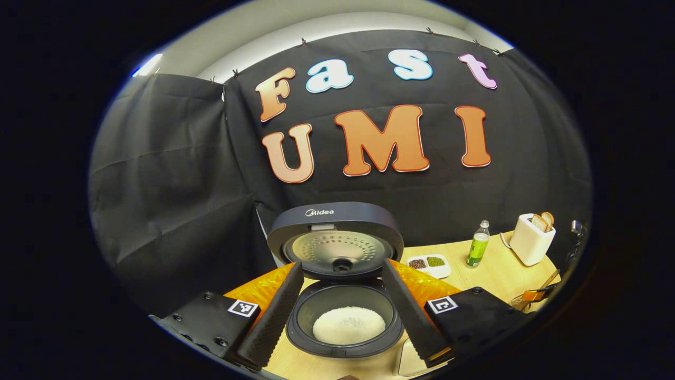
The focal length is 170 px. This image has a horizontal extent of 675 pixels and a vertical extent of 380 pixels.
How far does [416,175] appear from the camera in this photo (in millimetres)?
625

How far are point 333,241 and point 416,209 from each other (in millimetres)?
530

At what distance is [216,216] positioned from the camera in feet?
2.318

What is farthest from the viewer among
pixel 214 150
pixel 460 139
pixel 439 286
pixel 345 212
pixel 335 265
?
pixel 214 150

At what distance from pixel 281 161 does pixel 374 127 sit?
1.728 ft

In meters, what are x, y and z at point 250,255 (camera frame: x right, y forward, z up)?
(-0.569, 0.906, -0.468)

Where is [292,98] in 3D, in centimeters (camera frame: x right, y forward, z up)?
(-23.8, 72.3, 54.9)

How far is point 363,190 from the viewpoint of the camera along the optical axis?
0.725 metres

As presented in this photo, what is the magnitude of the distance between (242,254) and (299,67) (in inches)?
50.08

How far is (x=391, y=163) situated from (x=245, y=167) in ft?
2.833

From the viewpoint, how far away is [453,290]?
72mm

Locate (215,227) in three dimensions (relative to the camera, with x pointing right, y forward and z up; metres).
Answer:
(-0.635, 0.681, -0.211)

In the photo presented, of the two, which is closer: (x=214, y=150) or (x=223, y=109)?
(x=214, y=150)

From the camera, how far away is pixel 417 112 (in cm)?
54.9

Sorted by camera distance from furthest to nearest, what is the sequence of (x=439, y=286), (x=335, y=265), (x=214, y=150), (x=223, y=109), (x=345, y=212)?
(x=223, y=109), (x=214, y=150), (x=335, y=265), (x=345, y=212), (x=439, y=286)

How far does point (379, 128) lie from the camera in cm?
61.7

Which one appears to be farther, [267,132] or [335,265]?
[267,132]

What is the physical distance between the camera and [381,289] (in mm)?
311

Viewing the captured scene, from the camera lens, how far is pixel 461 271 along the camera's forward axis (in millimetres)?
420

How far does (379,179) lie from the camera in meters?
0.682

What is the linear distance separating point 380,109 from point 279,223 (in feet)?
2.043

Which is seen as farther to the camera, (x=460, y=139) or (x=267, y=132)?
(x=267, y=132)

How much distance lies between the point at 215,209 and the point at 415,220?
0.992 meters
